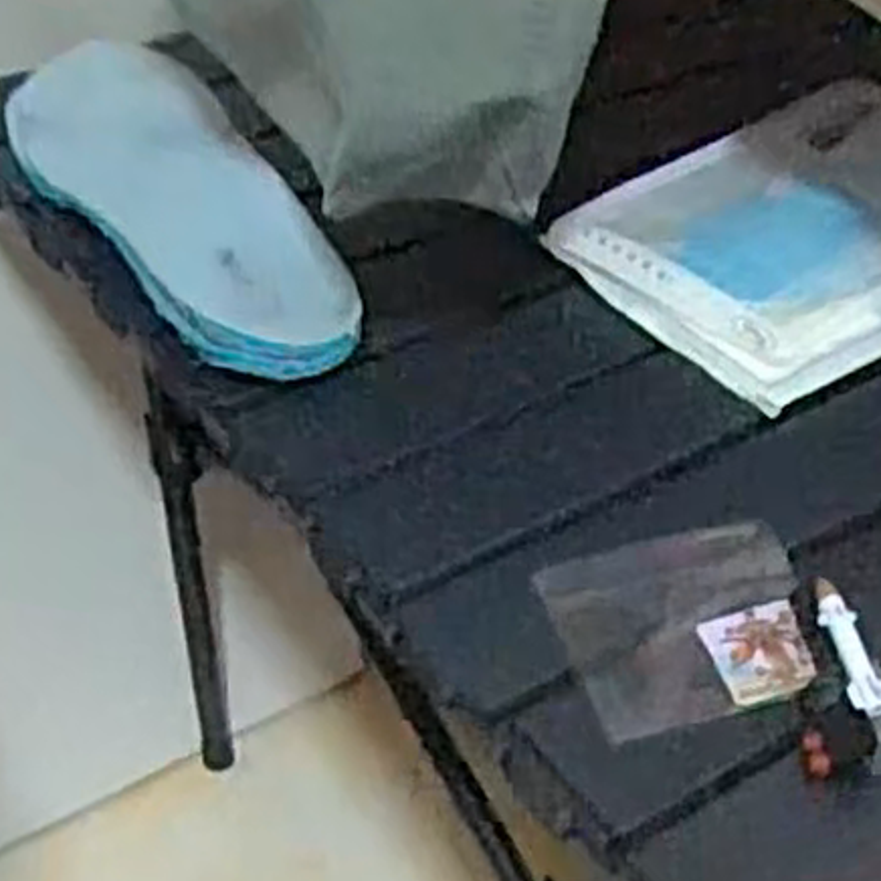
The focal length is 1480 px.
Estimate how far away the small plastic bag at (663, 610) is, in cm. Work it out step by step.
Opposite edges: (559, 642), (796, 581)
Real size ≈ 8.0 cm
Apparent size = √((796 − 559)² + (642 − 581)²) = 245 px
Distance from the camera = focal length × real size ÷ apparent size = 1480 × 8.0 ÷ 245 = 48.3 cm
